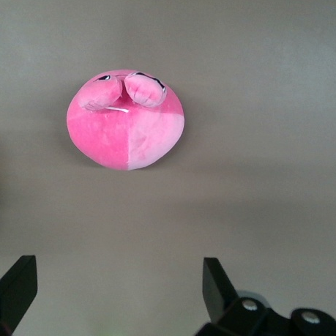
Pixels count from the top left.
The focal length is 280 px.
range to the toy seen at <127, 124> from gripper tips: 10in
